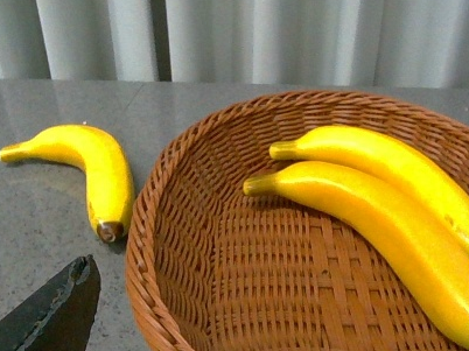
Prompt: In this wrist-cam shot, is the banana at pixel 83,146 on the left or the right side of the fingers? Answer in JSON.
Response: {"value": "left"}

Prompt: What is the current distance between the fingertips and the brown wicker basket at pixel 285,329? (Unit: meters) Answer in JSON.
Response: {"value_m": 0.185}

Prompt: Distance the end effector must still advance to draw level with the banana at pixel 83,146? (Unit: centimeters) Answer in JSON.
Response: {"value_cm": 28.3}

